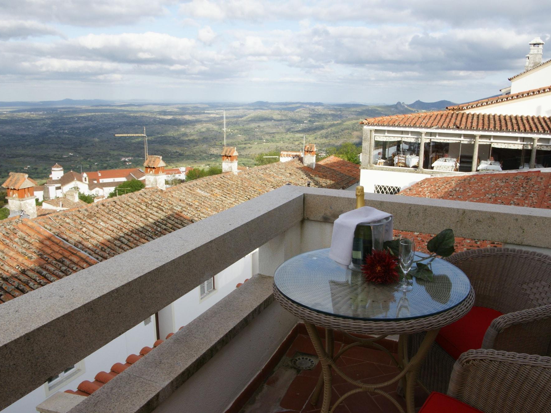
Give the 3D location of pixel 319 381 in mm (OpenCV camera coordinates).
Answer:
(234, 923, 2227)

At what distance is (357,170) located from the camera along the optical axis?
25434 mm

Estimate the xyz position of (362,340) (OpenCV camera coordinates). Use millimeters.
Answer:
(454, 702, 2217)

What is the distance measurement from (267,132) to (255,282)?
241ft

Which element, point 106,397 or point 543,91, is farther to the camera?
point 543,91

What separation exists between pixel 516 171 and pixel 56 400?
45.7 ft

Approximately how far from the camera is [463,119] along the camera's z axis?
20.4 meters

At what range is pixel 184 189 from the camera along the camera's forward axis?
1596 centimetres

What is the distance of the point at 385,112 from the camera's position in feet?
257

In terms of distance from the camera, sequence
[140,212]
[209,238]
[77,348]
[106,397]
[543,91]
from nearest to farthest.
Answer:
[77,348]
[106,397]
[209,238]
[140,212]
[543,91]

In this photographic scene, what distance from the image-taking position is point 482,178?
12200 millimetres

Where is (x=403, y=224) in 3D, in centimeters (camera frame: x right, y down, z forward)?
(81, 11, 265)

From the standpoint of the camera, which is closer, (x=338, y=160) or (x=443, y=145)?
(x=443, y=145)

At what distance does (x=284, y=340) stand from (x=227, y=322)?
727 millimetres

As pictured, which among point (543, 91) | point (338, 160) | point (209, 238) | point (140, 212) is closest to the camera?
point (209, 238)

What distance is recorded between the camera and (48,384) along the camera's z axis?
7571 mm

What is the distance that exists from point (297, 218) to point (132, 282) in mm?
1516

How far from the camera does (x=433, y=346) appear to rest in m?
2.08

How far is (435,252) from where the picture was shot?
6.28ft

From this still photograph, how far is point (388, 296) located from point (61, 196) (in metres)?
58.1

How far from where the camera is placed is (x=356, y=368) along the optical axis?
259cm

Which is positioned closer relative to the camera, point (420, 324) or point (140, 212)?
point (420, 324)

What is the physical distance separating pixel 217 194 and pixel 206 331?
46.7 feet
